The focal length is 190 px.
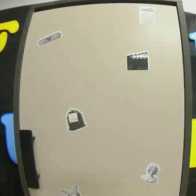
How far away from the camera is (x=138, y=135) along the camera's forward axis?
38.4 centimetres

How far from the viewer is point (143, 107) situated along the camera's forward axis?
0.39 meters

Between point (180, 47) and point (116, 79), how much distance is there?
0.571 feet

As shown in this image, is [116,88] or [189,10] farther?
[189,10]

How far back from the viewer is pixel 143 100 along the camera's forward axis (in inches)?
15.36

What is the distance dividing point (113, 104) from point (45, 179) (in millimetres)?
268

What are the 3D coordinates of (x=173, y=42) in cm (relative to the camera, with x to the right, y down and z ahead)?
(16.8, -15.7, 39.4)

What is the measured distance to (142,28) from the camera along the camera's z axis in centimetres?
40.8

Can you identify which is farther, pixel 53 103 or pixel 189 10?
pixel 189 10

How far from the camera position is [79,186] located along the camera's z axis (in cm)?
39.2

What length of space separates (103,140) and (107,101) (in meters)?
0.10

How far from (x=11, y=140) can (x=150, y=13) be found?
2.611ft

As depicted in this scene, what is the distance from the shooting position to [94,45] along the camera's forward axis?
0.42 metres

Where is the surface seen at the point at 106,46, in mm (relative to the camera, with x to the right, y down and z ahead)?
(16, -136, 414)

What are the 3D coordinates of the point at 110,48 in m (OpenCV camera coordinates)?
(0.025, -0.129, 0.412)

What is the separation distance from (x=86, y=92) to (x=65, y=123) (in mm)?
91

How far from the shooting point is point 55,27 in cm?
43.7

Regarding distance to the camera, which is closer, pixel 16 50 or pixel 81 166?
pixel 81 166

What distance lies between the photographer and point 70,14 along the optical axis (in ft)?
1.43

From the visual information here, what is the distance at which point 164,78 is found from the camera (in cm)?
38.9

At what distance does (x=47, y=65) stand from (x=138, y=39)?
22.0 cm
